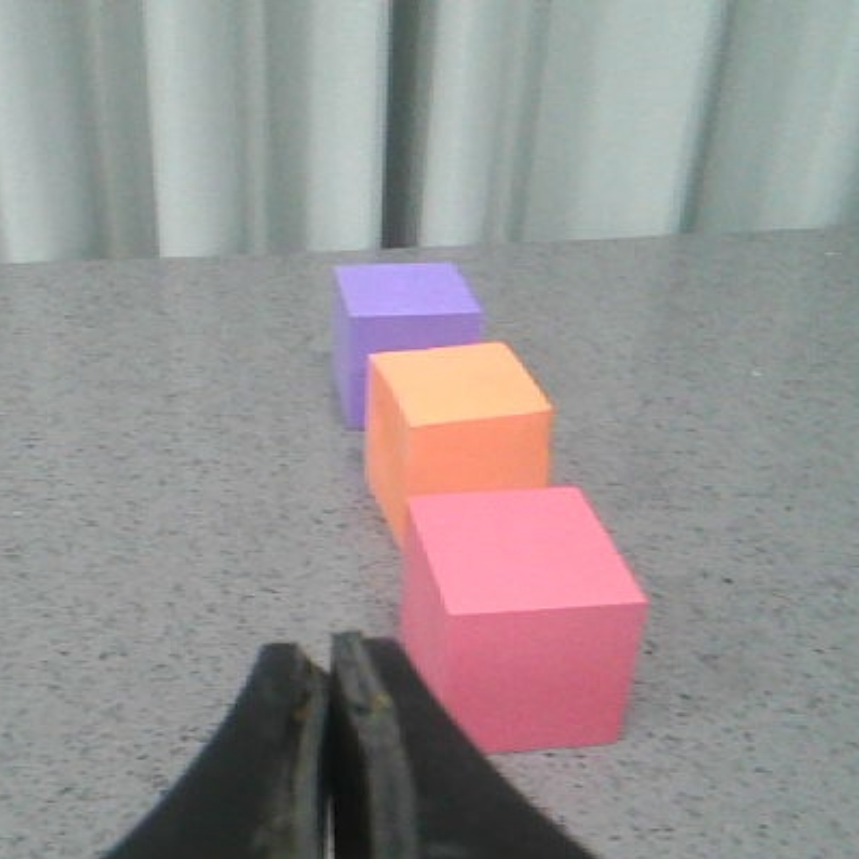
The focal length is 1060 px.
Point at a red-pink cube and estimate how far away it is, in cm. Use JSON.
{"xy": [523, 603], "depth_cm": 30.7}
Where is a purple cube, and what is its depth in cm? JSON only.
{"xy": [393, 307], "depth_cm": 48.0}
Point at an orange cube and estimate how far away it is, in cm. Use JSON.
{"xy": [460, 419], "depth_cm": 39.3}
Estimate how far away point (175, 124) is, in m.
0.642
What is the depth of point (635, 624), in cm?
31.4
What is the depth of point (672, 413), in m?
0.521
